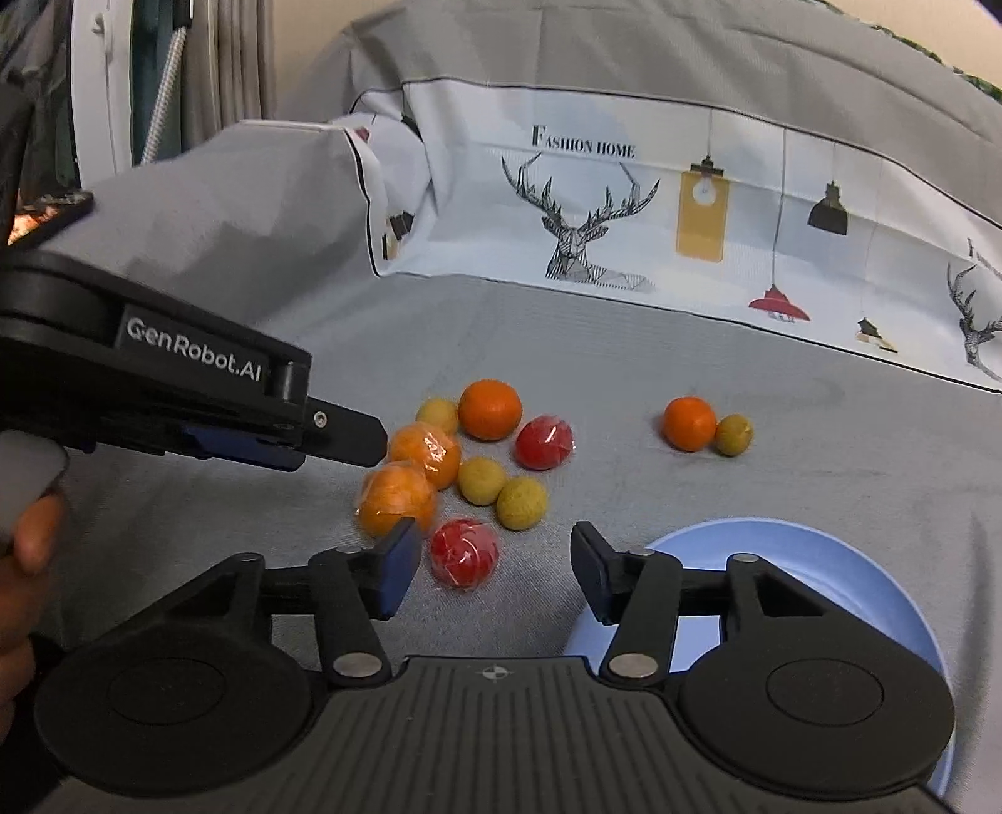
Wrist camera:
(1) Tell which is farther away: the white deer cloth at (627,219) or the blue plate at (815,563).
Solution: the white deer cloth
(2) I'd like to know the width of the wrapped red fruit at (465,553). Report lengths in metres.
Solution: 0.030 metres
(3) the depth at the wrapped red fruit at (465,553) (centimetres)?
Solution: 19.6 centimetres
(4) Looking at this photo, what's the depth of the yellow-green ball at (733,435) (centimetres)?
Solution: 27.7 centimetres
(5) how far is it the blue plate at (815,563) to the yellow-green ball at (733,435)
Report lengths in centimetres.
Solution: 10.7 centimetres
